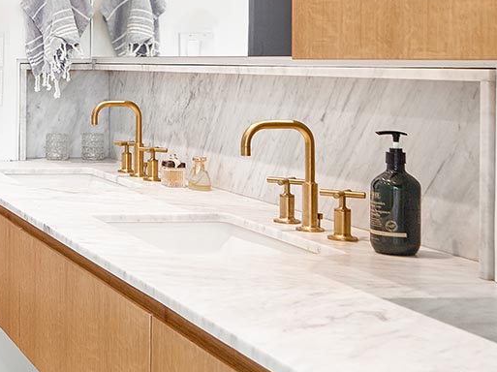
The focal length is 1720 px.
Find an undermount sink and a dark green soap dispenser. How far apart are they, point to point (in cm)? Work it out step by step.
Undermount sink: pixel (211, 235), depth ~ 326.0 cm
Dark green soap dispenser: pixel (395, 204), depth ~ 275.3 cm
Offset across the image ~ 31.2 cm
Depth offset = 326.0 - 275.3 = 50.7 cm
Distance = sqrt(offset across the image**2 + depth offset**2) = sqrt(31.2**2 + 50.7**2) = 59.5 cm
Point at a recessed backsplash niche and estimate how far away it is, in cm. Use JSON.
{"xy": [281, 152], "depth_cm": 346.5}
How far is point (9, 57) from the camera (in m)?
4.350
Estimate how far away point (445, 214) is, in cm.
285.6
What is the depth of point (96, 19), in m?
4.267
